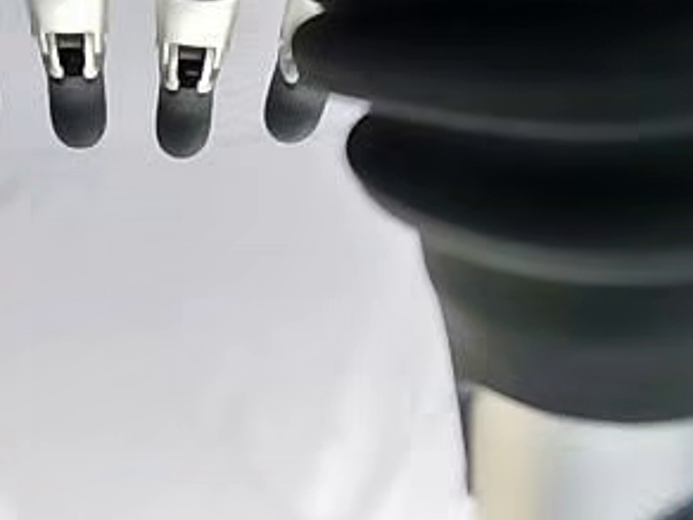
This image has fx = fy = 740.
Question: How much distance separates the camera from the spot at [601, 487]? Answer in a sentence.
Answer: The spot at [601, 487] is at a depth of 7.2 cm.

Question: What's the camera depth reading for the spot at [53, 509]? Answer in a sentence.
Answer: The camera sees the spot at [53, 509] at a depth of 76.0 cm.

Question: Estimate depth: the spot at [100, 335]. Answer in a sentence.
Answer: The spot at [100, 335] is at a depth of 70.4 cm.

